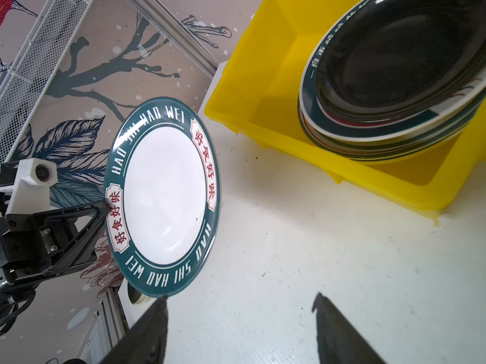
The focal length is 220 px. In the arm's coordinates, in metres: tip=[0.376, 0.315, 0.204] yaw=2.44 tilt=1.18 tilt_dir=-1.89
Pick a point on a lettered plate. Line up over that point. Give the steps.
Lettered plate: at (160, 173)
Where the gripper would land: (368, 317)
Offset right in the image ≈ -0.108 m
Offset up in the image ≈ 0.119 m
Image right, in the arm's axes = (cos(yaw), sin(yaw)) = (cos(2.44), sin(2.44)) = (-0.764, 0.645)
Image up, in the arm's axes = (-sin(yaw), cos(yaw)) = (-0.645, -0.764)
Move = offset right × image right + offset up × image up = -0.108 × (-0.764, 0.645) + 0.119 × (-0.645, -0.764) = (0.006, -0.161) m
Goal = tip + move = (0.376, 0.315) + (0.006, -0.161) = (0.382, 0.154) m
Distance to move = √(0.006² + (-0.161)²) = 0.161 m
Lined up to begin with (within 0.02 m)? 0.161 ≥ 0.02, so no
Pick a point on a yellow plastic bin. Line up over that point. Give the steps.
Yellow plastic bin: at (252, 102)
Where the gripper would land: (368, 317)
Offset right in the image ≈ -0.099 m
Offset up in the image ≈ 0.354 m
Image right, in the arm's axes = (cos(yaw), sin(yaw)) = (cos(2.44), sin(2.44)) = (-0.764, 0.645)
Image up, in the arm's axes = (-sin(yaw), cos(yaw)) = (-0.645, -0.764)
Move = offset right × image right + offset up × image up = -0.099 × (-0.764, 0.645) + 0.354 × (-0.645, -0.764) = (-0.153, -0.334) m
Goal = tip + move = (0.376, 0.315) + (-0.153, -0.334) = (0.223, -0.019) m
Distance to move = √((-0.153)² + (-0.334)²) = 0.367 m
Lined up to begin with (within 0.02 m)? 0.367 ≥ 0.02, so no
